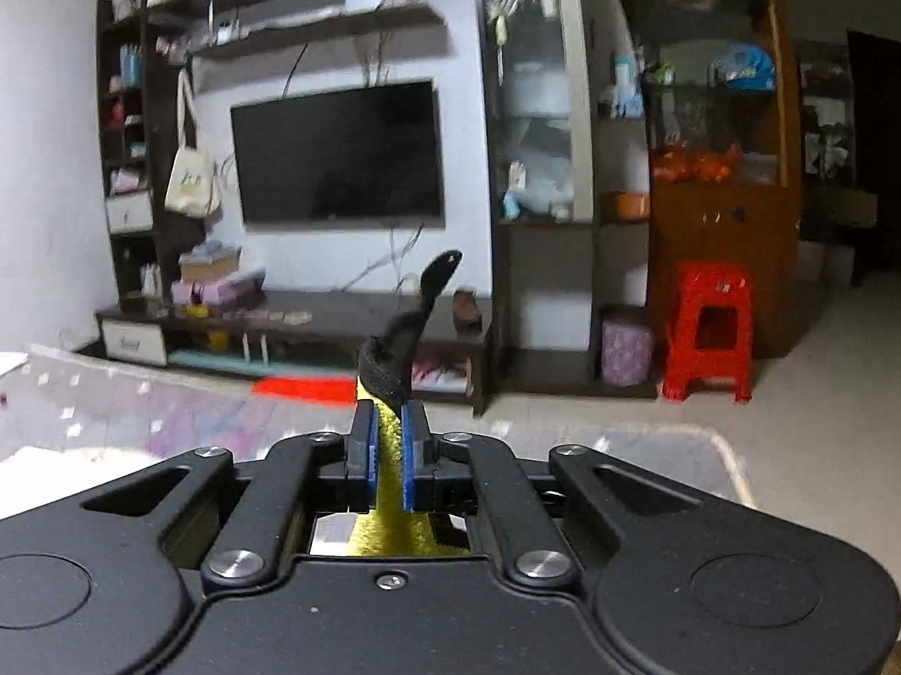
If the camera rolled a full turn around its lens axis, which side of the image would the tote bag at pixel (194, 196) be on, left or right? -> left
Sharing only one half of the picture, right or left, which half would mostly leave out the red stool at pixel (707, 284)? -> left
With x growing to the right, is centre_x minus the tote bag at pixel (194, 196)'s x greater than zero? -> yes
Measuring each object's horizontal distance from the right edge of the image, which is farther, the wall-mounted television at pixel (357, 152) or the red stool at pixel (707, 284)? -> the wall-mounted television
